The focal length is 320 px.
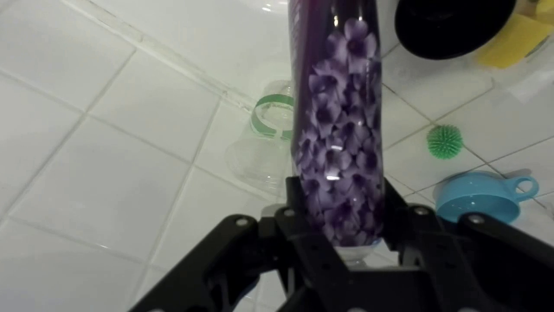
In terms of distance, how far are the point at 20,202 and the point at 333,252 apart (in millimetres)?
267

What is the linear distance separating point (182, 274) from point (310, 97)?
88mm

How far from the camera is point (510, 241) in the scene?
0.344 ft

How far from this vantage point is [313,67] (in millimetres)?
137

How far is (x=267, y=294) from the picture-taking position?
324mm

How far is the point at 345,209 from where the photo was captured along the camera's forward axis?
0.140m

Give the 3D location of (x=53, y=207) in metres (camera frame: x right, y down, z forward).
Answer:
(-0.184, 0.040, 0.258)

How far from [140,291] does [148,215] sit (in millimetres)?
66

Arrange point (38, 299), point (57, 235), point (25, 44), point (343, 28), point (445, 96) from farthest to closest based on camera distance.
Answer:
point (445, 96)
point (25, 44)
point (57, 235)
point (38, 299)
point (343, 28)

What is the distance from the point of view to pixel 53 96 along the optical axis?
292 mm

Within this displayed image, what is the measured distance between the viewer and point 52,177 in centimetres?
26.6

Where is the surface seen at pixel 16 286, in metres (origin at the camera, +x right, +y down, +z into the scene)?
(-0.187, 0.091, 0.227)

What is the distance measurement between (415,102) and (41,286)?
383 millimetres

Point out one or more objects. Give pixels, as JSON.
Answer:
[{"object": "clear cup", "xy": [255, 160]}]

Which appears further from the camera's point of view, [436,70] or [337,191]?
[436,70]

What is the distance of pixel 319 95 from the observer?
138 millimetres

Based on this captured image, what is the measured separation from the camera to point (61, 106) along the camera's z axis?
0.958 feet

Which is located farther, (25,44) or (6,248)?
(25,44)
